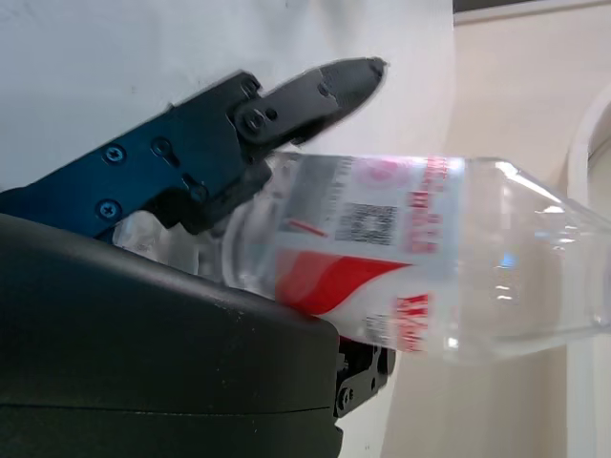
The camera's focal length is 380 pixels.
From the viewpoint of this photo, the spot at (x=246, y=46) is 196 mm away.
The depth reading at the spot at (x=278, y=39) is 219 mm.
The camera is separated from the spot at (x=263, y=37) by 207 mm.
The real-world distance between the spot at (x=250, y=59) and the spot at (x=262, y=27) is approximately 22 mm.
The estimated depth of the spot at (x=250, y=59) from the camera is 200 mm.
